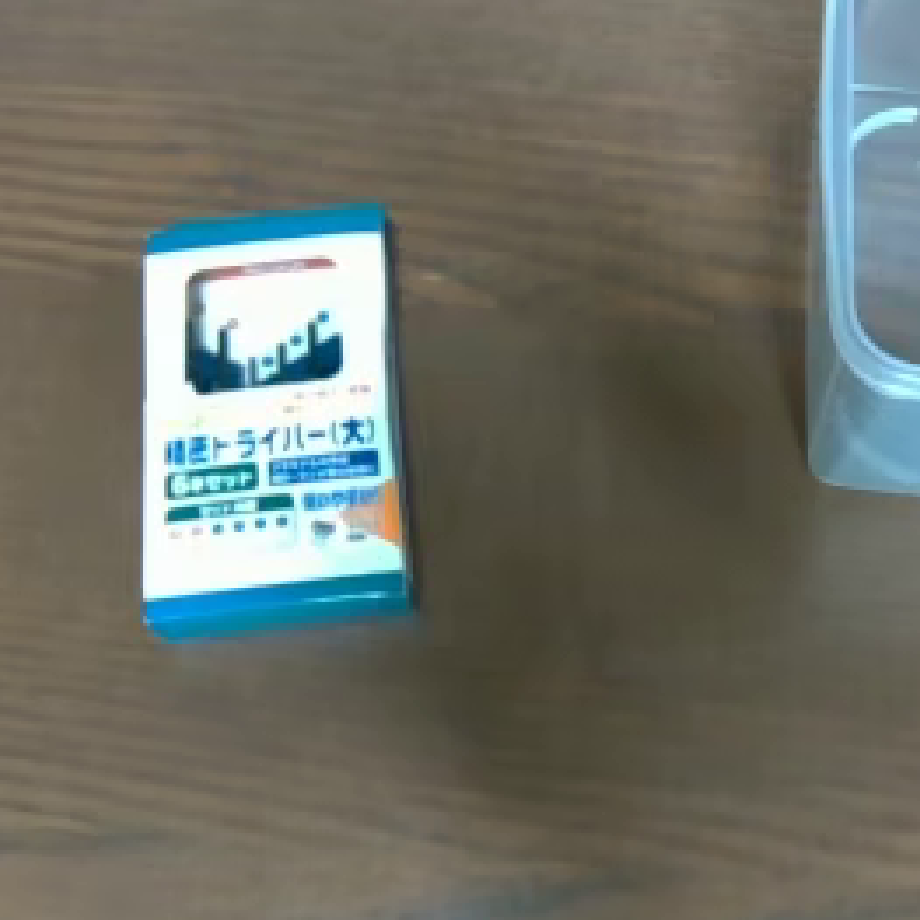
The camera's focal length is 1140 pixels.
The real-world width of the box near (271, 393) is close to 77 millimetres.
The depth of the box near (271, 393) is 348 millimetres.
